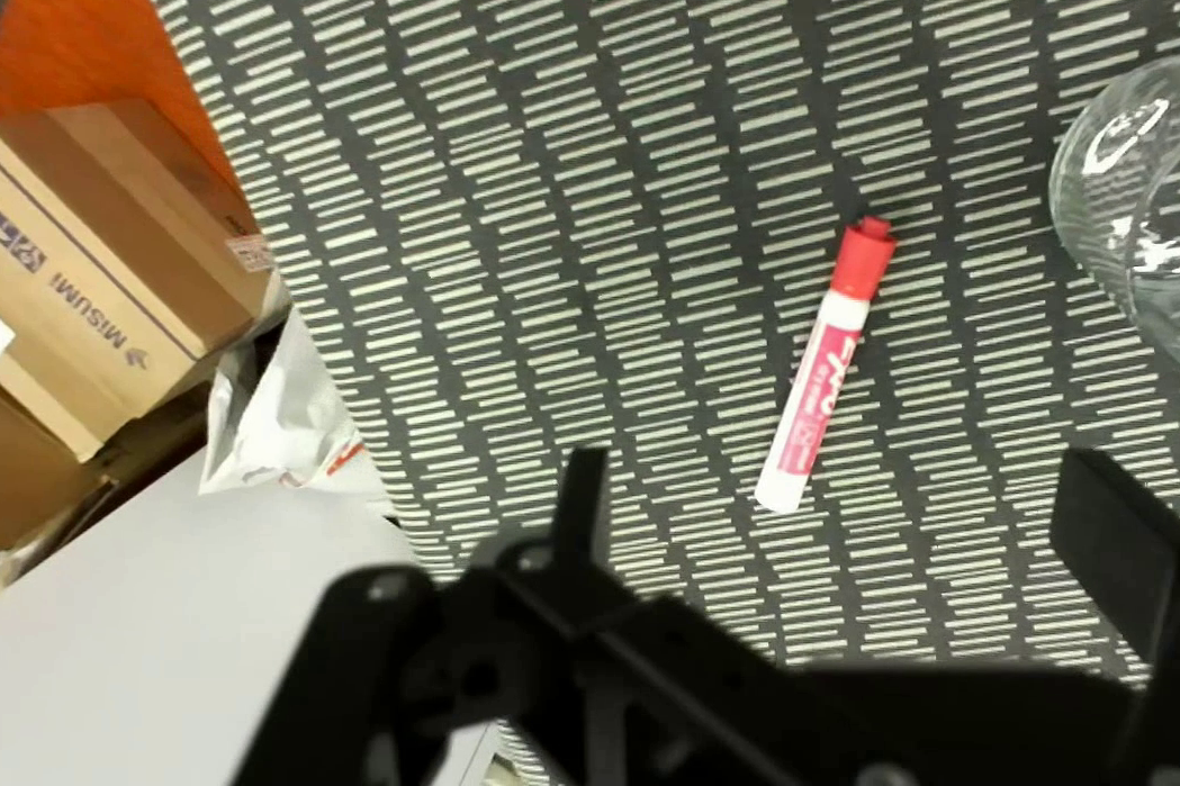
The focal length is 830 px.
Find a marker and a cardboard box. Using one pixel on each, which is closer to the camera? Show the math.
Marker: pixel (865, 250), depth ≈ 29.1 cm
Cardboard box: pixel (110, 281), depth ≈ 80.7 cm
Comparison: 29.1 < 80.7
Answer: marker
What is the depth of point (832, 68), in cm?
27.7
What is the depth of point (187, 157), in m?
0.928
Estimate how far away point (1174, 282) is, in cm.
28.3
